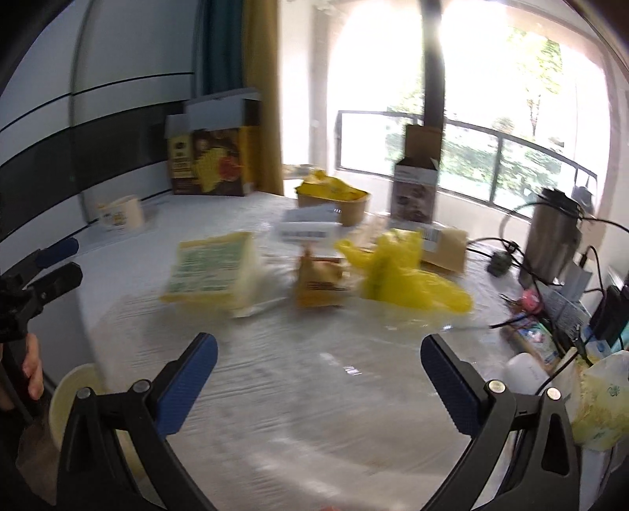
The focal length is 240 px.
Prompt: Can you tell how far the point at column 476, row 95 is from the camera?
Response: 51.3 inches

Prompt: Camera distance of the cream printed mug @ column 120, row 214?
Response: 17.8 inches

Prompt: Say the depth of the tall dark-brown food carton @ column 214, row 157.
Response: 25.1 inches

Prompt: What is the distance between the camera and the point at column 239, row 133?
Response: 23.0 inches

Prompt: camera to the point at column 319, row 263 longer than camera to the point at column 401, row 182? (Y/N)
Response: N

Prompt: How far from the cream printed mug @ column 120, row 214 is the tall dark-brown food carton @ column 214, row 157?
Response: 13.0 inches

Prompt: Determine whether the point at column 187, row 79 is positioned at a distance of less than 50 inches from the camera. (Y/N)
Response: Y

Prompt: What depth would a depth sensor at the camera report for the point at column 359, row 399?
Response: 7.0 inches

